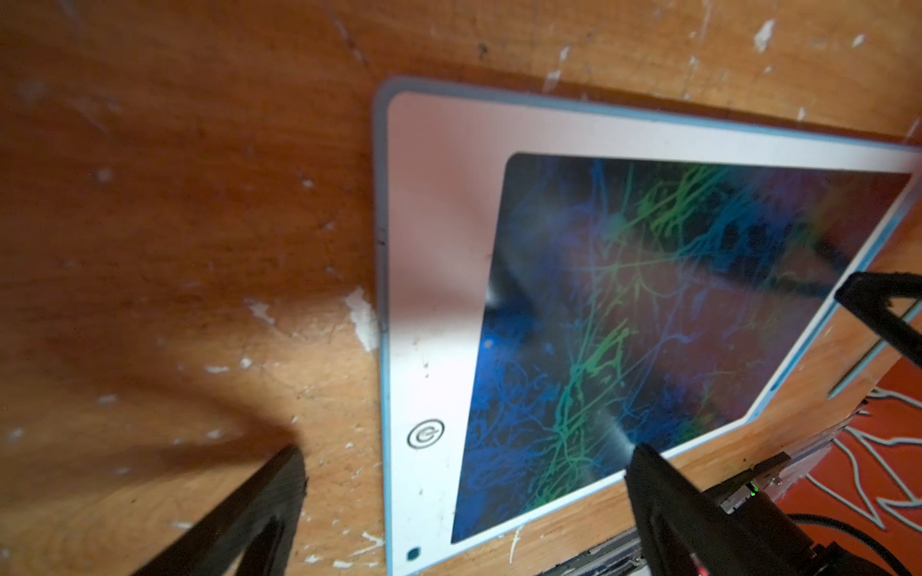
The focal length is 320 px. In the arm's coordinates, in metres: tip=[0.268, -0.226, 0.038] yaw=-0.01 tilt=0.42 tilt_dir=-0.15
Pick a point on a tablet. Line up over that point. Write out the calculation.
Tablet: pixel (616, 257)
Spot straight below the gripper: (442, 413)
Error right in the picture: about 0.062 m
Error up in the picture: about 0.045 m
Picture right, in the arm's axes = (cos(yaw), sin(yaw)) = (cos(-0.01), sin(-0.01)) = (1.000, -0.010)
Picture up, in the arm's axes = (-sin(yaw), cos(yaw)) = (0.010, 1.000)
Move = error right * picture right + error up * picture up = 0.062 * (1.000, -0.010) + 0.045 * (0.010, 1.000) = (0.062, 0.044) m
Target = tip + move = (0.268, -0.226) + (0.062, 0.044) = (0.330, -0.182) m
Length of the move = sqrt(0.062^2 + 0.044^2) = 0.076 m
Lined up before moving (within 0.02 m)? 0.076 >= 0.02, so no
